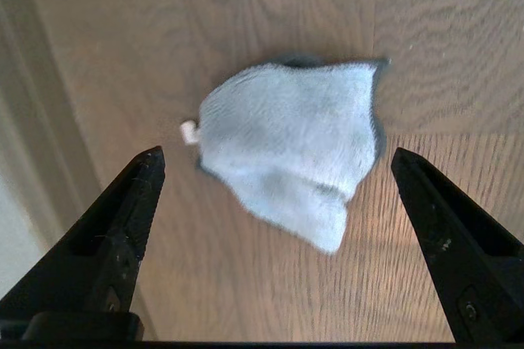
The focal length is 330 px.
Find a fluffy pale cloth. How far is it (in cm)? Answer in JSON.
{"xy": [290, 135], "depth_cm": 17.7}
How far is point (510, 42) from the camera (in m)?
0.189
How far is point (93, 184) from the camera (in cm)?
30.3
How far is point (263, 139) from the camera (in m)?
0.178
